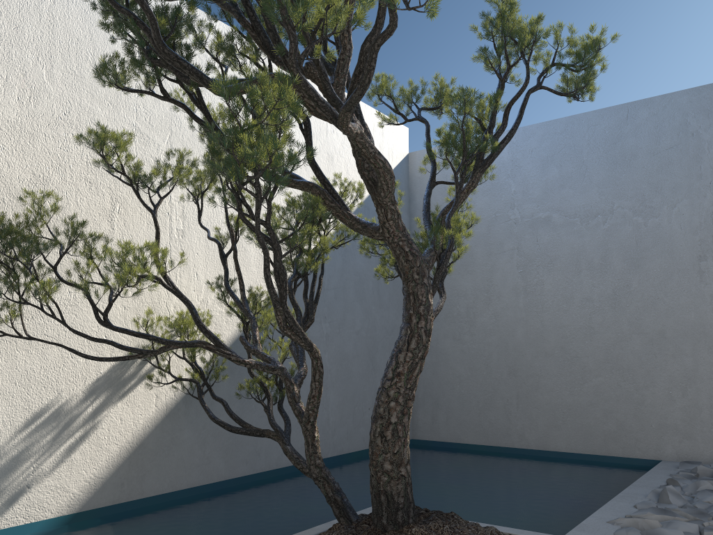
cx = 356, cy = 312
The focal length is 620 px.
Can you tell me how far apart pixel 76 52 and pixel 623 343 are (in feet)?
13.7

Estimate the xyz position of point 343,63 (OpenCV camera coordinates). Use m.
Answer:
(-0.05, -0.98, 2.42)

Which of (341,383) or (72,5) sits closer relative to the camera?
(72,5)

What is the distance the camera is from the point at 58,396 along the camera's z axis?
3079mm

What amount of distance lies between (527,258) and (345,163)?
1735mm

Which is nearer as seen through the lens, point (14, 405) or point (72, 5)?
point (14, 405)

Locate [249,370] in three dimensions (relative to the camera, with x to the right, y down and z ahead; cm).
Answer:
(-55, 30, 320)

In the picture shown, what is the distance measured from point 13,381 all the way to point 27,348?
165 mm

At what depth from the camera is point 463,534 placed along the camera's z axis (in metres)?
2.40

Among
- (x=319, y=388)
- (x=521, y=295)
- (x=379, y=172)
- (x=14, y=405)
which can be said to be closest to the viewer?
(x=379, y=172)

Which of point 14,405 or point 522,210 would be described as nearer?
point 14,405

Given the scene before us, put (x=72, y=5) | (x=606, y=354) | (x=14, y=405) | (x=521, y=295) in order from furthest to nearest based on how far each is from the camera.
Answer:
(x=521, y=295), (x=606, y=354), (x=72, y=5), (x=14, y=405)

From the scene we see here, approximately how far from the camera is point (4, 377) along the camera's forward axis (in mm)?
2874

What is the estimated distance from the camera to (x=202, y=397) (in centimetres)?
329

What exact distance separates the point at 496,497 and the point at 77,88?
128 inches

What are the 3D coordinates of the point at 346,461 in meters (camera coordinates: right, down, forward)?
(-0.08, 1.18, 4.88)

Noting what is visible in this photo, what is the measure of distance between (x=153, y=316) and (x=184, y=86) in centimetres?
152

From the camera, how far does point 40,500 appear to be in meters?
2.98

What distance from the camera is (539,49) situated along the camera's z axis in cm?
272

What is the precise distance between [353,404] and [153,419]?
6.34 feet

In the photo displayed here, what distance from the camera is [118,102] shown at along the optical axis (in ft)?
11.2

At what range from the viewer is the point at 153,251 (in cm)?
248

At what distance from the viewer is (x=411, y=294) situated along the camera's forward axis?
2530 millimetres
